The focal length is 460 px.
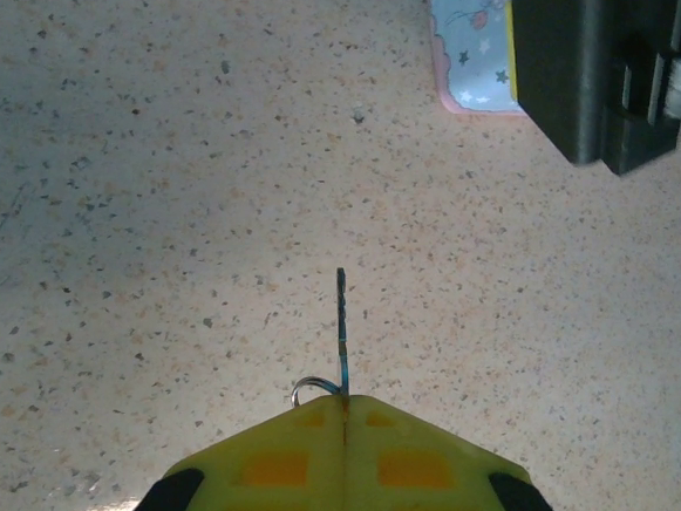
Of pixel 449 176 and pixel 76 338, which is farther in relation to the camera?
pixel 449 176

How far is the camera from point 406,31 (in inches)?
9.09

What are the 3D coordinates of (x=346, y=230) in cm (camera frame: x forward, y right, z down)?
(21.3, 0.3, -1.2)

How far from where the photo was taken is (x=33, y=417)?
6.17 inches

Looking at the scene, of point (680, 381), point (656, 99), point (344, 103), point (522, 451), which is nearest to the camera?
point (656, 99)

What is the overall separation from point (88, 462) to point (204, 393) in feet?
0.151

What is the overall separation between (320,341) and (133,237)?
0.090 metres

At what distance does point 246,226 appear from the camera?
0.192 meters

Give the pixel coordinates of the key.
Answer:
(341, 313)

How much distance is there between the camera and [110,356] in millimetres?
168

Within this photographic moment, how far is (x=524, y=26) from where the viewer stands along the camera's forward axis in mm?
138

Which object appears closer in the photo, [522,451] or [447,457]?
[447,457]

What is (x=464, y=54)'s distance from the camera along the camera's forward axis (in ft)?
0.709

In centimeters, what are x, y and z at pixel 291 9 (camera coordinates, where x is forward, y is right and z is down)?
(20.2, -2.2, -11.0)

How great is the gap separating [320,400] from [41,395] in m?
0.125

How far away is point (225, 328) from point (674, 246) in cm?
33.7

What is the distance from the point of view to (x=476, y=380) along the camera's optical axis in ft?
0.814

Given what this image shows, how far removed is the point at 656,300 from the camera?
12.92 inches
